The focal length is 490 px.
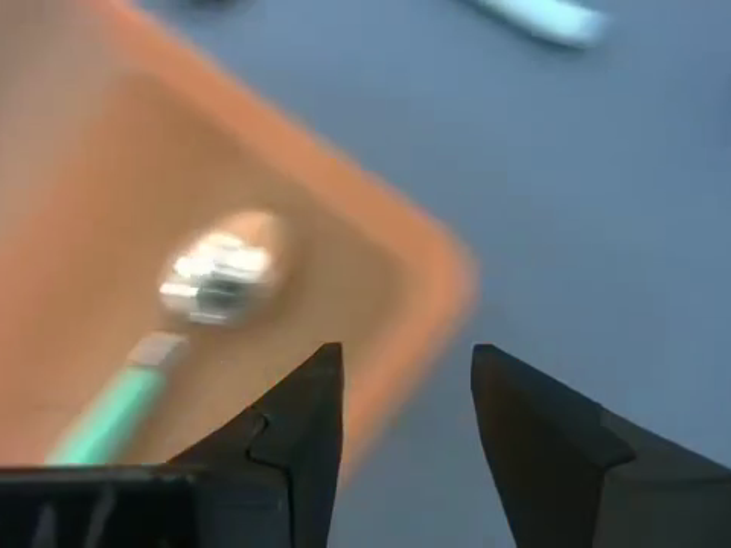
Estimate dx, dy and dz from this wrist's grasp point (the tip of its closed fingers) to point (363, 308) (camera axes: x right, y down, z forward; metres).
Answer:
(-0.011, -0.006, 0.103)

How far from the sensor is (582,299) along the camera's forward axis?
0.209 metres

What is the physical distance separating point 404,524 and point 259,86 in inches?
7.92

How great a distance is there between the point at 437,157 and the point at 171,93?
122 millimetres

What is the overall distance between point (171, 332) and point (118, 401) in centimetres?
3.6

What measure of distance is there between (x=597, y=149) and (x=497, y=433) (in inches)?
6.54

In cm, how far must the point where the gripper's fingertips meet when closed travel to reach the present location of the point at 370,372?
10.4

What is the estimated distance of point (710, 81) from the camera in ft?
0.694

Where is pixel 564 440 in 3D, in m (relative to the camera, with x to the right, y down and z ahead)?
(0.027, 0.022, 0.066)

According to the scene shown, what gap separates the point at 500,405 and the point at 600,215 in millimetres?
153

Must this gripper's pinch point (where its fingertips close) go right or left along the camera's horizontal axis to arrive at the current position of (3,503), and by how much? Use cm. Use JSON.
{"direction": "left", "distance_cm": 3.6}

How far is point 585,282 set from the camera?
0.210m

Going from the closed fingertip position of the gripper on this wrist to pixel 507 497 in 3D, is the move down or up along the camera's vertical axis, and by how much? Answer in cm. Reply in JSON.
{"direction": "down", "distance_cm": 1.9}

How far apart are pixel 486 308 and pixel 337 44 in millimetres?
133

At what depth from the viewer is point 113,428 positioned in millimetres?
204

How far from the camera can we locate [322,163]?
8.52 inches

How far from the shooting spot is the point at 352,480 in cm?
21.0

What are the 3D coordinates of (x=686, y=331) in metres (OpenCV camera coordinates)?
(0.135, 0.024, 0.207)

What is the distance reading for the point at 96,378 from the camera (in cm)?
21.5

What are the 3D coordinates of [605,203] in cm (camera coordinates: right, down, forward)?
(10.3, -3.0, 21.1)

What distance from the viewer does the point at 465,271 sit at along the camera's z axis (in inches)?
8.34

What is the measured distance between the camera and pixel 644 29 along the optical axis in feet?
0.701
